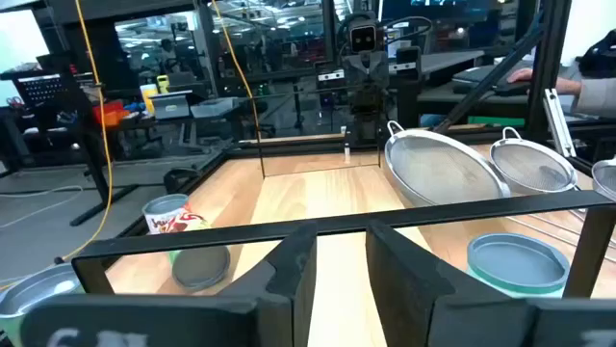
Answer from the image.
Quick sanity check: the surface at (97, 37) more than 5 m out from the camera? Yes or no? No.
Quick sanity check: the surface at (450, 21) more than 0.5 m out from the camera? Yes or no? Yes.
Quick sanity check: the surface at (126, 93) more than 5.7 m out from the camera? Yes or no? No.
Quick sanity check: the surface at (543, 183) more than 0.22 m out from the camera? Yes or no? Yes.
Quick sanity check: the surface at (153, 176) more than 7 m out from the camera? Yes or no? No.
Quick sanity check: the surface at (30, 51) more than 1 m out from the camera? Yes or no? Yes.
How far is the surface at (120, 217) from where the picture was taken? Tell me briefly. That's 2.33 m.
